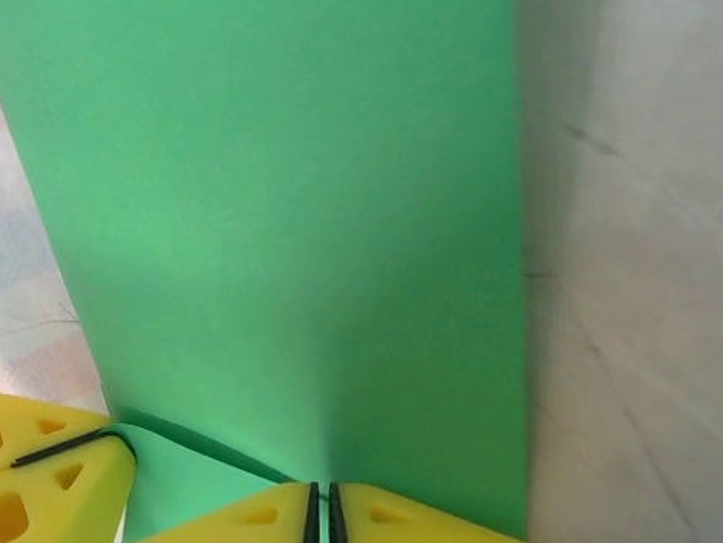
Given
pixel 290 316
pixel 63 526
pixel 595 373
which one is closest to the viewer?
pixel 595 373

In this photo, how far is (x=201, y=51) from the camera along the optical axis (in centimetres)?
7.9

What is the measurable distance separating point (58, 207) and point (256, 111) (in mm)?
63

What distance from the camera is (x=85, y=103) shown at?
0.10 m

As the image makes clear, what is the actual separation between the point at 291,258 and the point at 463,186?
0.092 ft

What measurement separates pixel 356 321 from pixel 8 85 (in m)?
0.09

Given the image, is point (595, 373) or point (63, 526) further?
point (63, 526)

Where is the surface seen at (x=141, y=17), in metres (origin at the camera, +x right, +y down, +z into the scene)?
(-0.031, -0.036, 0.083)

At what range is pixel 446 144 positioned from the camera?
0.06 m

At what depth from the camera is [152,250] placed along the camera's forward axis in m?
0.10

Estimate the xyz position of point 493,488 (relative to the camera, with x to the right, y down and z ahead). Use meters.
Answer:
(0.016, 0.027, 0.075)

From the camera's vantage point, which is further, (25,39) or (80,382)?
(80,382)

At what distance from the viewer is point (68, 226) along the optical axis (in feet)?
0.38

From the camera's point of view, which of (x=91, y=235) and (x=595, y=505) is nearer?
(x=595, y=505)

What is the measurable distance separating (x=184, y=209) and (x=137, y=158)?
0.01 metres

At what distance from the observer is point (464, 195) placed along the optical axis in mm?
64

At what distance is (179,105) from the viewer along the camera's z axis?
8.5cm

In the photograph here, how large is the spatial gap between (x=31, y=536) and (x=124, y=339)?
0.04 metres

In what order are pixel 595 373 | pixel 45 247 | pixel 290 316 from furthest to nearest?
pixel 45 247 → pixel 290 316 → pixel 595 373

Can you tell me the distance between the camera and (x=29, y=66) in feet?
0.35

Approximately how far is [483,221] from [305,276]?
0.090 feet

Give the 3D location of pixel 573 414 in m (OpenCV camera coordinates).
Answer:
(0.023, 0.016, 0.066)

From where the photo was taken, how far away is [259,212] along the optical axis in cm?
8.3
